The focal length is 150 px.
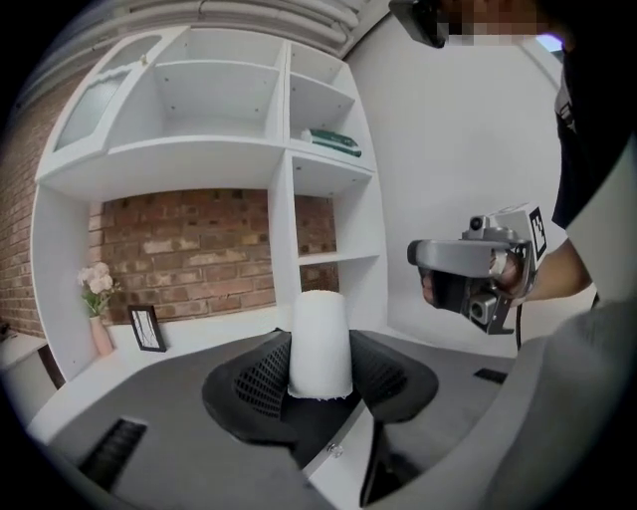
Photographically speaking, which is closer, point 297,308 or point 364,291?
point 297,308

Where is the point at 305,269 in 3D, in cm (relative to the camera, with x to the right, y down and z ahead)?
(-6.5, 6.3, 66.3)

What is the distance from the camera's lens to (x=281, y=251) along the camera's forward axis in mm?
372

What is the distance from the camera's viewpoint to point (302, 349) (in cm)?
8.1

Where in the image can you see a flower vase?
(99,299)

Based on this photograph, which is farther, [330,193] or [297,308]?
[330,193]

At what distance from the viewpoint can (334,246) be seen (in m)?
0.74

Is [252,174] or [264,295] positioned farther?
[264,295]

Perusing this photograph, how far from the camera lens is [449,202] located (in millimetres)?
491

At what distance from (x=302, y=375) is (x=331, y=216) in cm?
71.0

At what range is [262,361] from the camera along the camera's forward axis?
2.32 inches

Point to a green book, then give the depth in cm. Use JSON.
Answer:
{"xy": [334, 142], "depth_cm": 37.2}

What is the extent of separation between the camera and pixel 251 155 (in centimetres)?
30.0

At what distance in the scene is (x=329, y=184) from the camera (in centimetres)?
48.1

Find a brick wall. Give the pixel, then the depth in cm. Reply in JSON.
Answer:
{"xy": [188, 254], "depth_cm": 43.8}

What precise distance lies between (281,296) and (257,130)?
64.1 centimetres

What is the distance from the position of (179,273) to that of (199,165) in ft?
1.24

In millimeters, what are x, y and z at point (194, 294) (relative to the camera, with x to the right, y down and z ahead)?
(-456, 143, 446)

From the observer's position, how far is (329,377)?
7.3cm

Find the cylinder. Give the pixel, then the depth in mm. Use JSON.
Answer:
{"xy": [320, 345], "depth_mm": 79}

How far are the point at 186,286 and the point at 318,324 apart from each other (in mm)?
597
